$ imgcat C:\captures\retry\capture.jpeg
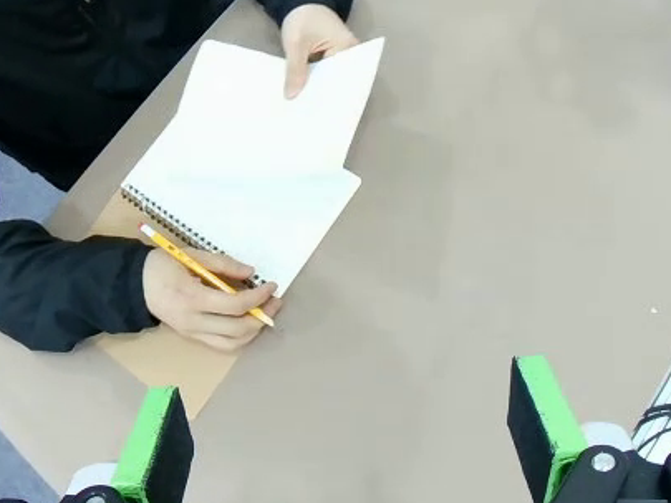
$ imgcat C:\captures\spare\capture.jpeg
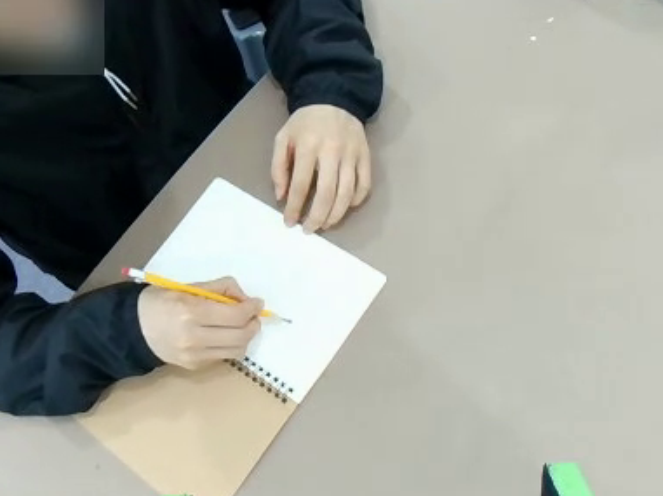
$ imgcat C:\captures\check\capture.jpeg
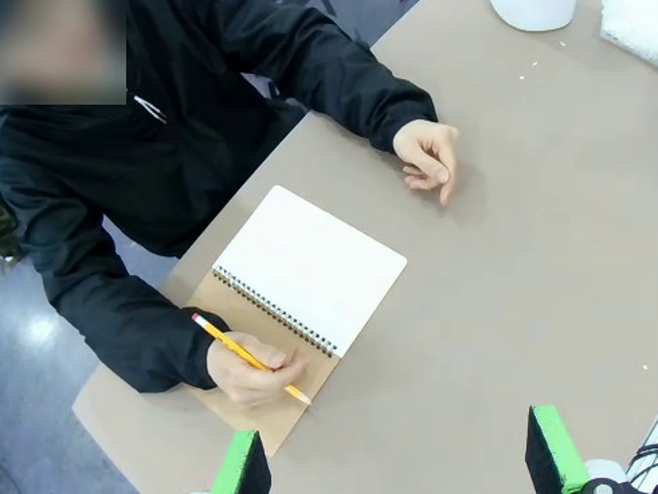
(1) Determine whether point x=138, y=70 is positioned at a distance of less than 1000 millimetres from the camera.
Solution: Yes.
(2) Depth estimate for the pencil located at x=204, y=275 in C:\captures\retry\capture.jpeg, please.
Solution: ~509 millimetres.
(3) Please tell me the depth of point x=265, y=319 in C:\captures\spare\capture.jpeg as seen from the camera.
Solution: ~572 millimetres.
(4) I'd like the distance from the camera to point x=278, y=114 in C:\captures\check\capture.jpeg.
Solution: ~788 millimetres.
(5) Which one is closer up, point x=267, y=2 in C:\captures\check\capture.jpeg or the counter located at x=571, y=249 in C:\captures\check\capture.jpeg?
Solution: The counter located at x=571, y=249 in C:\captures\check\capture.jpeg.
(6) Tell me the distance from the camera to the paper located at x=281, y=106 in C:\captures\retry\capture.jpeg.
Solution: ~572 millimetres.
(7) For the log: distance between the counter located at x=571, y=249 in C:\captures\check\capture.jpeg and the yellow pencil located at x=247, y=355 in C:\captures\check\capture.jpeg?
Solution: ~392 millimetres.
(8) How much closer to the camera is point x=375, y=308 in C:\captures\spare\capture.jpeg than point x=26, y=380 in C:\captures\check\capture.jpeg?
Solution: 1093 millimetres.
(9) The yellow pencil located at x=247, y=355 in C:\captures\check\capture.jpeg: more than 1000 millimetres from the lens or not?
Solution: No.
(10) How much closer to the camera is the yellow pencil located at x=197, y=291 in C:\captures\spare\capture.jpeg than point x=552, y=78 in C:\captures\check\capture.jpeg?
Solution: 113 millimetres.
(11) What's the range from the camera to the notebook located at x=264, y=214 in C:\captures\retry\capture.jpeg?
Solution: ~571 millimetres.
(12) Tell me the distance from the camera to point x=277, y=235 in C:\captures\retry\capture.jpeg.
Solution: ~566 millimetres.
